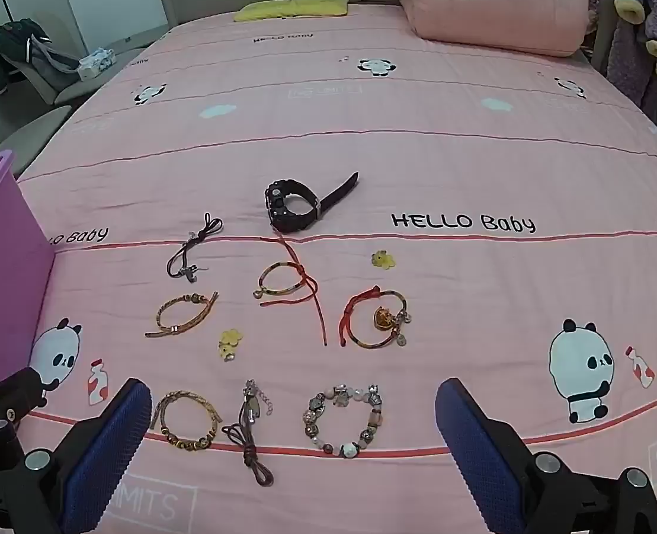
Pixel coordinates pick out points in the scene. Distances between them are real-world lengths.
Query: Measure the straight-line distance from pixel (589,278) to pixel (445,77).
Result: 597 mm
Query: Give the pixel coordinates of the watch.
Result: (292,205)
